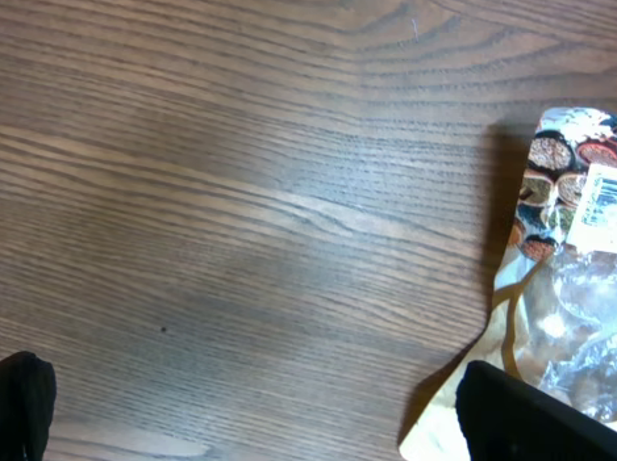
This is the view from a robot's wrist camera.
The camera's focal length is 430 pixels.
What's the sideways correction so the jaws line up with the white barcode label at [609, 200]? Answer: Right: 17.7 centimetres.
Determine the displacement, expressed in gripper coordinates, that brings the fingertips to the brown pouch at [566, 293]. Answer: Right: 16.9 centimetres; down: 5.9 centimetres; forward: 11.8 centimetres.
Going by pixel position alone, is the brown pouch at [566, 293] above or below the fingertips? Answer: Above.
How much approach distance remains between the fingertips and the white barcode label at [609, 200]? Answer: 12.3 centimetres.
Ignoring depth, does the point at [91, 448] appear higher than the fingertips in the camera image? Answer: No.
